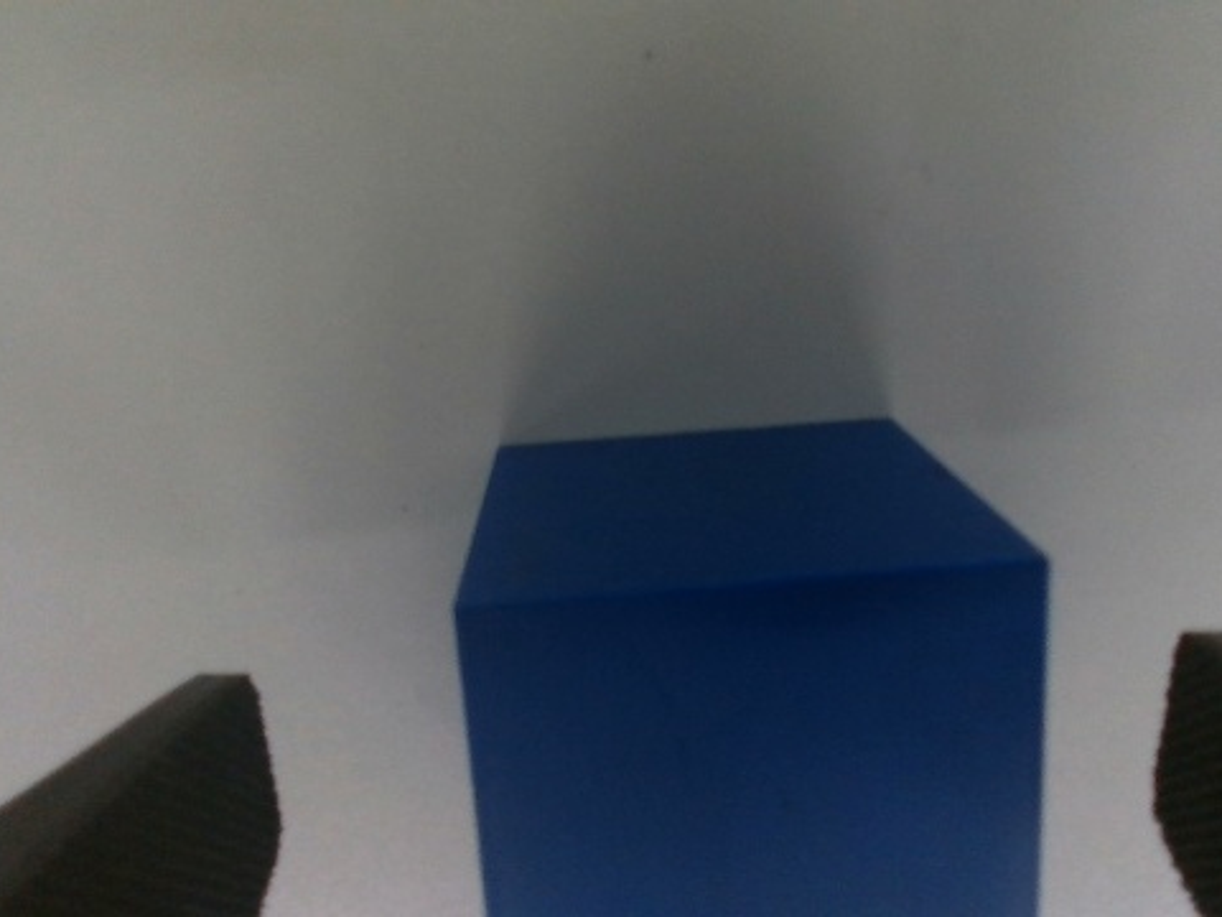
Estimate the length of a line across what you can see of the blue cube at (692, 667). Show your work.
Actual span ~ 5.4 cm
Endpoints: (462, 667), (1042, 667)
Span in pixels = 1042 - 462 = 580 px
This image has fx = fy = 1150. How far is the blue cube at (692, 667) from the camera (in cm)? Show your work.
Distance from the camera = focal length * actual span / span in pixels = 1150 * 5.4 / 580 = 10.7 cm
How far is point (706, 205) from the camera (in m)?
0.145
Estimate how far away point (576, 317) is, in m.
0.147
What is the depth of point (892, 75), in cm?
14.3
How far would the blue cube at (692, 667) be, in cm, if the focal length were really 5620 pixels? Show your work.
Distance from the camera = focal length * actual span / span in pixels = 5620 * 5.4 / 580 = 52.3 cm
